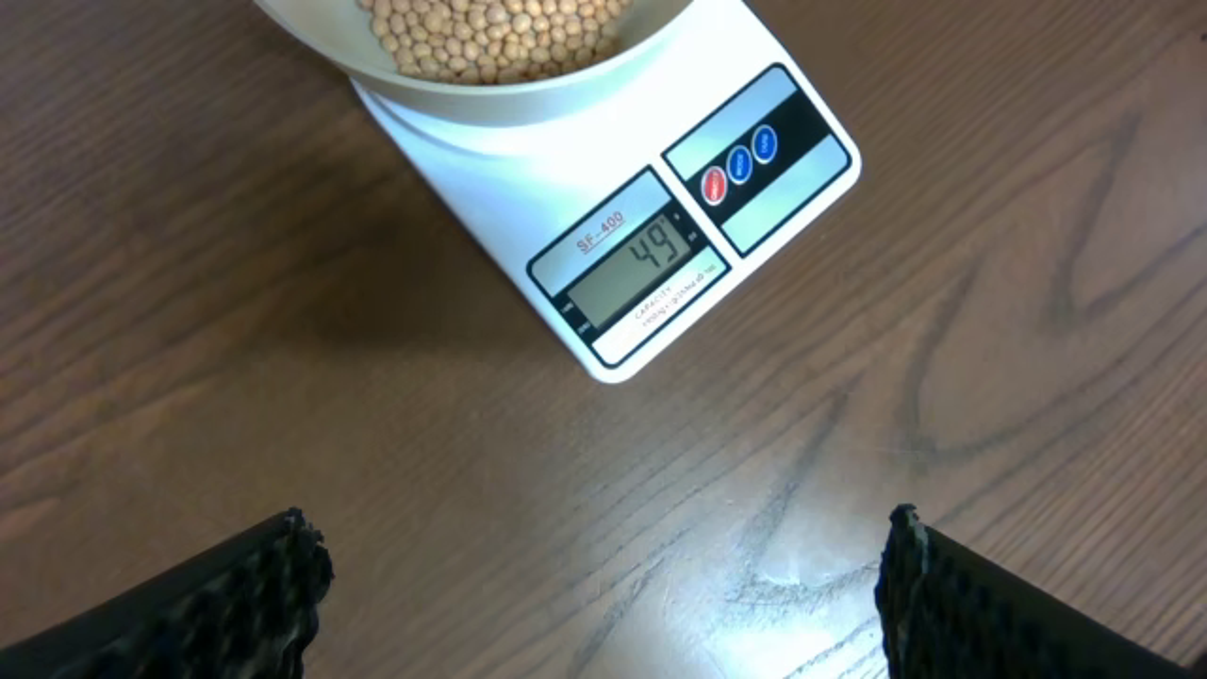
Along its longest axis, how long is the display at (647, 255)?
(A) 52 millimeters
(B) 84 millimeters
A
Compared to 9 millimeters, is the display at (647, 255) wider?
(A) No
(B) Yes
B
